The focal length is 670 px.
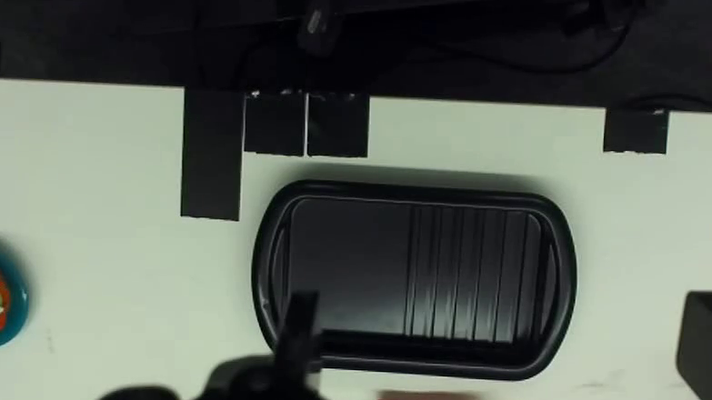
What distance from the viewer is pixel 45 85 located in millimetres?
560

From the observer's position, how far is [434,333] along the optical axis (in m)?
0.558

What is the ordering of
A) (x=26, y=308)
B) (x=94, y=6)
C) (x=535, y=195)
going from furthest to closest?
(x=94, y=6), (x=26, y=308), (x=535, y=195)

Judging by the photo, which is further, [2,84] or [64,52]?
[64,52]

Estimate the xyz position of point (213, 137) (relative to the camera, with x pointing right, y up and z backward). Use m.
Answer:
(-0.118, 0.051, -0.557)

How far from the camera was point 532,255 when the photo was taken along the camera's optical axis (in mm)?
544

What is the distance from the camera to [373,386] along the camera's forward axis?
1.883ft

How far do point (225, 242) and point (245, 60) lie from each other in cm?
76.7

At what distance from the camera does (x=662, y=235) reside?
546 millimetres

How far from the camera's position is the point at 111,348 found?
1.908ft

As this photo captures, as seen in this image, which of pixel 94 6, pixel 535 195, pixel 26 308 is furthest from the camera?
pixel 94 6

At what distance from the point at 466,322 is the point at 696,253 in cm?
19.8

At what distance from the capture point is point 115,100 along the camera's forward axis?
0.558 meters

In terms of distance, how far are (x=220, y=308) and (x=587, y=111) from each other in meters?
0.348

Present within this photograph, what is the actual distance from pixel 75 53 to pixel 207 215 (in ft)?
2.968

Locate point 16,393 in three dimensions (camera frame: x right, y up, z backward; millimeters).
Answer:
(-302, -173, -593)

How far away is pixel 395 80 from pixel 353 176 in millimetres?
755

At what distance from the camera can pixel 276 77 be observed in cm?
125.8

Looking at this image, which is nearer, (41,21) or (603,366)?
(603,366)

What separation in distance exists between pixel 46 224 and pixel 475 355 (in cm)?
37.9

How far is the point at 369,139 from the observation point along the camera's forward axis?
1.807ft

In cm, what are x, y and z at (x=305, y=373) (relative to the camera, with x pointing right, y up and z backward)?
(-1.0, -3.3, -12.4)

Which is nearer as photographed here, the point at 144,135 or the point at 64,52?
the point at 144,135
